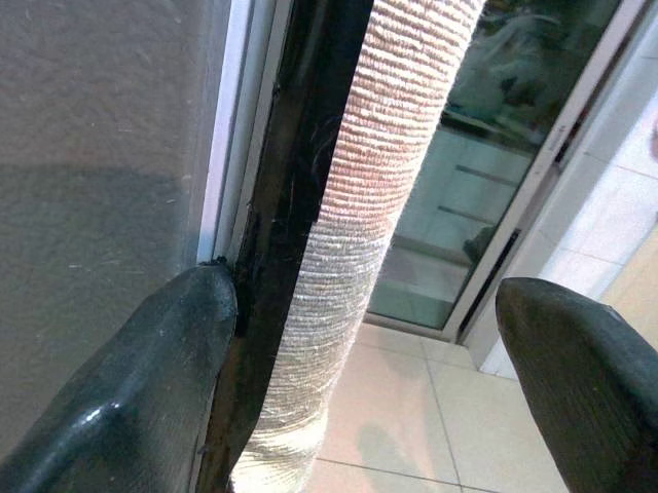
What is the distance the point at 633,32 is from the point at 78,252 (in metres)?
1.23

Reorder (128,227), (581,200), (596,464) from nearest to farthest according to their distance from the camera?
(596,464)
(128,227)
(581,200)

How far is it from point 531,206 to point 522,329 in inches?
48.54

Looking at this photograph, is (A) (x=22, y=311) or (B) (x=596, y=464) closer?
(B) (x=596, y=464)

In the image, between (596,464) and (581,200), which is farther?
(581,200)

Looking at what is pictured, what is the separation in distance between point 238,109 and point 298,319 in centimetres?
4.6

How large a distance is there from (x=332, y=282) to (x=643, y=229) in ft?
3.90

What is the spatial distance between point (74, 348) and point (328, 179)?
8.6cm

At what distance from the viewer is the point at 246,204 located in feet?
0.28

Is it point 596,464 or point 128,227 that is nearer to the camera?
point 596,464

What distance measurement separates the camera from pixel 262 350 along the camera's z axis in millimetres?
97

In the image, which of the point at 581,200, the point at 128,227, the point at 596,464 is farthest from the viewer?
the point at 581,200

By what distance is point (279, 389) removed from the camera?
0.10 meters

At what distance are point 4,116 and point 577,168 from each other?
3.902ft

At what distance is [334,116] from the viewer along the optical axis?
0.07 m

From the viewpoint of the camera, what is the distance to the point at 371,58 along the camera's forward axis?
0.07 m

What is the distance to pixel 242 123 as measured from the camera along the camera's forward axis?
0.260ft

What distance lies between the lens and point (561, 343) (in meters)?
0.07

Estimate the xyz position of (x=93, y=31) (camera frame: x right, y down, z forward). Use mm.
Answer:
(-40, -36, 70)

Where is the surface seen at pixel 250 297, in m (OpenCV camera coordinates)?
(-0.018, 0.011, 0.092)

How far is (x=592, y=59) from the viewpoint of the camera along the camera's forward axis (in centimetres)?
100.1

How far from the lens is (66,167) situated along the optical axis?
81 millimetres

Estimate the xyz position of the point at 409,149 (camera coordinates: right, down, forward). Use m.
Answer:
(0.015, -0.019, 0.081)
